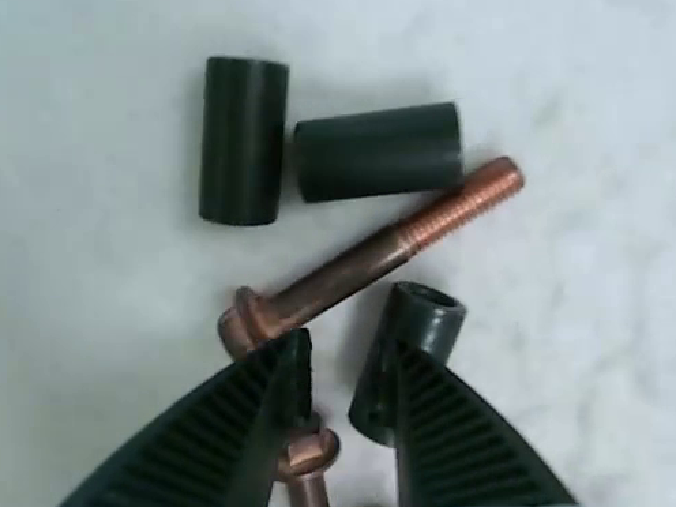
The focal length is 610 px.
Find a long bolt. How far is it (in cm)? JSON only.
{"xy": [368, 252], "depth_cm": 13.8}
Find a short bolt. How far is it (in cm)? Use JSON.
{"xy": [307, 455], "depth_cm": 14.5}
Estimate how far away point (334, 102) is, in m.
0.137
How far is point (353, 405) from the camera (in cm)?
14.5
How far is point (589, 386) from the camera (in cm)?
14.9
